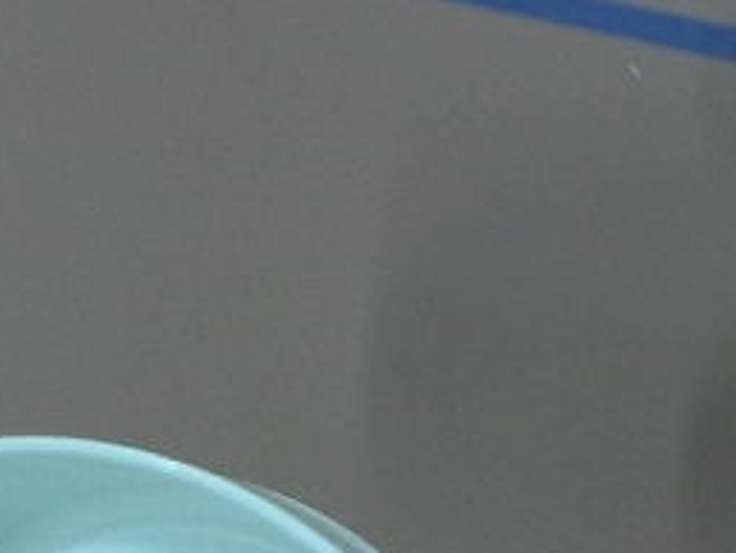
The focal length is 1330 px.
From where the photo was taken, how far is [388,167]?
0.347m

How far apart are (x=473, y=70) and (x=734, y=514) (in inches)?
5.47

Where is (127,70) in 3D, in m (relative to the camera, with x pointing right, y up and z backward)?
(-0.060, 0.052, -0.336)

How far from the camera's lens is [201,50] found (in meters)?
0.339

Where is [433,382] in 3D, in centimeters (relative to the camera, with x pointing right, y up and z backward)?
(1.7, -2.7, -34.5)

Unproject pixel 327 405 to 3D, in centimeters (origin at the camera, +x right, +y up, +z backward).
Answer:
(-1.0, -3.3, -33.9)

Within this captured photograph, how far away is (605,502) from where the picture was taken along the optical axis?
1.153ft

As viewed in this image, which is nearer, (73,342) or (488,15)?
(73,342)

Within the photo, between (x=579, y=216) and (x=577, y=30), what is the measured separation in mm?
51

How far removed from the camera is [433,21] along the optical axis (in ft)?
1.155

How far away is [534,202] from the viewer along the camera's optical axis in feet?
1.160

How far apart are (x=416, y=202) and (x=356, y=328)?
3.7cm

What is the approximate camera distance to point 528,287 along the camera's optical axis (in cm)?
35.2

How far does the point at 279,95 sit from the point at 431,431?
9.5 cm

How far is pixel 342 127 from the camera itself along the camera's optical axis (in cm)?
34.5

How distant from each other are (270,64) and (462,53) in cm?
5.1

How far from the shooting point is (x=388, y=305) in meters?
0.344

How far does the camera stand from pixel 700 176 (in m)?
0.363

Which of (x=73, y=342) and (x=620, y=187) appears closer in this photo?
(x=73, y=342)

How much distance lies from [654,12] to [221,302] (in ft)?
0.470
